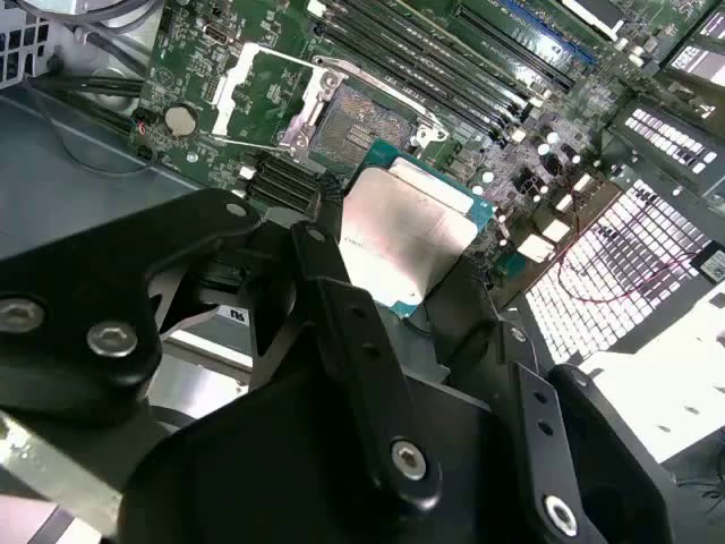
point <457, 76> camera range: 28.6cm.
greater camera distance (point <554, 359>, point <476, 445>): Point <554, 359>.
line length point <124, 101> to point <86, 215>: 11.1cm.
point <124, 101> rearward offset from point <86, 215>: 6.5cm.
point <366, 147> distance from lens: 31.5cm.
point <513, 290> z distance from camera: 35.3cm.
